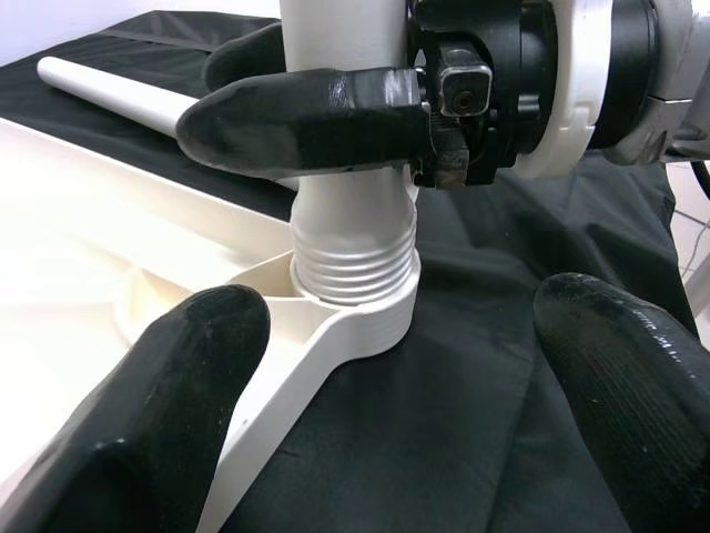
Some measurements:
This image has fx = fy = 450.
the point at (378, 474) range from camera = 18 centimeters
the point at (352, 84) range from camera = 10 centimeters
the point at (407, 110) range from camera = 11 centimeters
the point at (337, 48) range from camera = 12 centimeters
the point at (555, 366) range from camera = 9 centimeters
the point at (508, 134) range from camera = 12 centimeters
